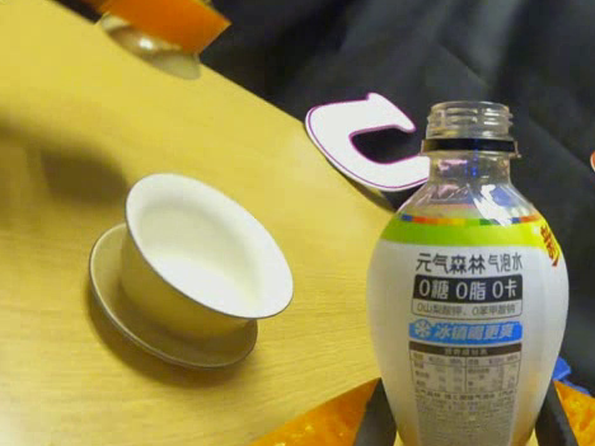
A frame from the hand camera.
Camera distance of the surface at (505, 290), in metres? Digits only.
0.088
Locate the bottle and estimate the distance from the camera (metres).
(468, 313), 0.091 m
